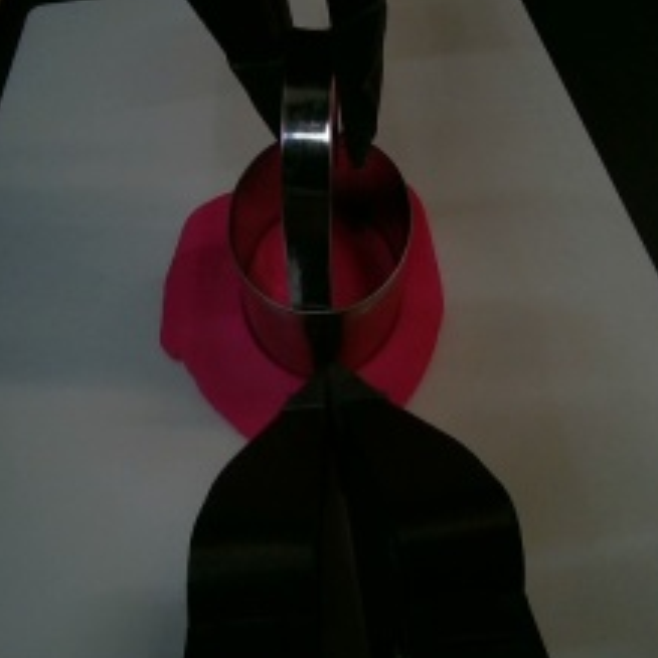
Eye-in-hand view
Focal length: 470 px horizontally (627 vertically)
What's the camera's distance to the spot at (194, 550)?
7.1 centimetres.

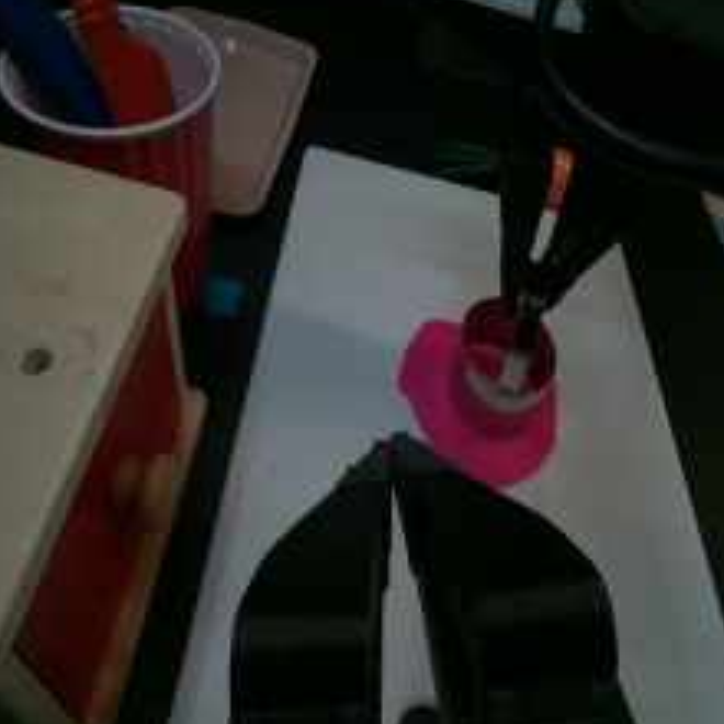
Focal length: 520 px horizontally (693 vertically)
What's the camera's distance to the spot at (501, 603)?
7.1 centimetres.

